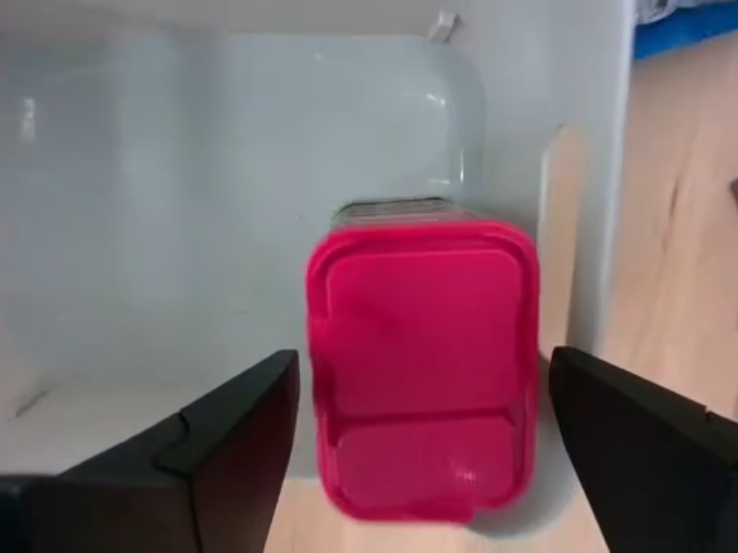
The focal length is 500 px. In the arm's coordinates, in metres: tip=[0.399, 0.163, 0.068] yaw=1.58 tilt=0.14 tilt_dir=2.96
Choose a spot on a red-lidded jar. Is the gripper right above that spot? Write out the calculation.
Red-lidded jar: at (422, 361)
Going straight down, the gripper lands at: (427, 368)
Offset right in the image ≈ -0.002 m
Offset up in the image ≈ 0.005 m
Image right, in the arm's axes = (cos(yaw), sin(yaw)) = (cos(1.58), sin(1.58)) = (-0.009, 1.000)
Image up, in the arm's axes = (-sin(yaw), cos(yaw)) = (-1.000, -0.009)
Move = offset right × image right + offset up × image up = -0.002 × (-0.009, 1.000) + 0.005 × (-1.000, -0.009) = (-0.005, -0.002) m
Goal = tip + move = (0.399, 0.163) + (-0.005, -0.002) = (0.394, 0.161) m
Length of the move = √((-0.005)² + (-0.002)²) = 0.005 m
Lined up (within 0.02 m)? 0.005 < 0.02, so yes
